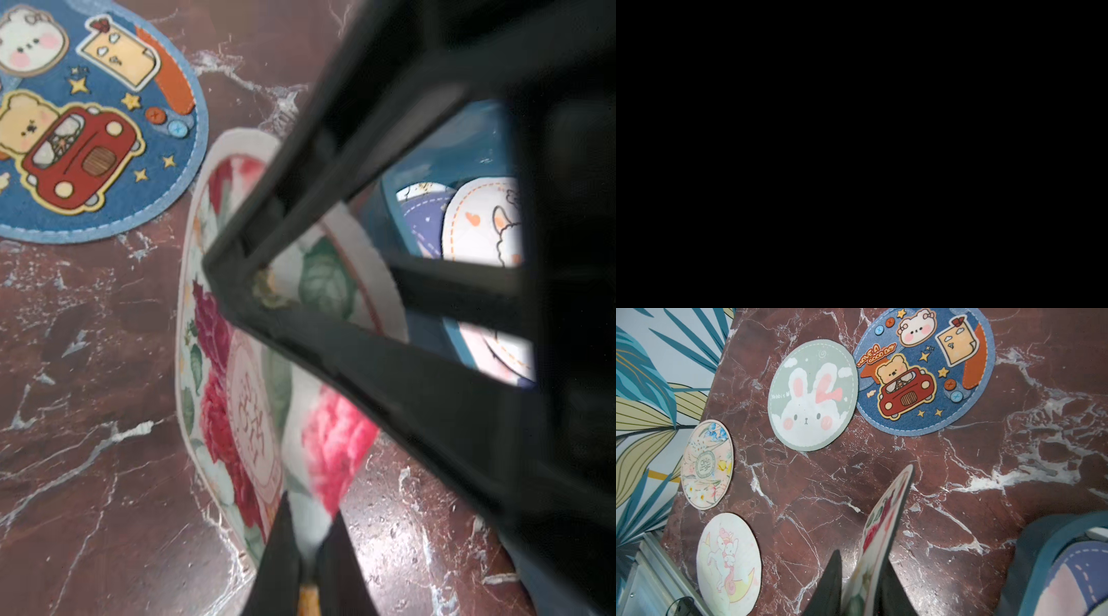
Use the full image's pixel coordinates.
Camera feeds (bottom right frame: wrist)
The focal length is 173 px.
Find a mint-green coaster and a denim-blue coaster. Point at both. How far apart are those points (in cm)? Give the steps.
Mint-green coaster: pixel (813, 395), depth ≈ 28.7 cm
Denim-blue coaster: pixel (925, 371), depth ≈ 22.6 cm
Gap in the image plane ≈ 16.2 cm
Depth gap = 28.7 − 22.6 = 6.1 cm
Distance = √(gap in the image plane² + depth gap²) = √(16.2² + 6.1²) = 17.3 cm
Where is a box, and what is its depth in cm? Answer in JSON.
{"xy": [1031, 542], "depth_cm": 14.1}
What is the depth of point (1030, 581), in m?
0.121
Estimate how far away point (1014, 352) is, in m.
0.196
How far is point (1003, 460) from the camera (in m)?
0.191
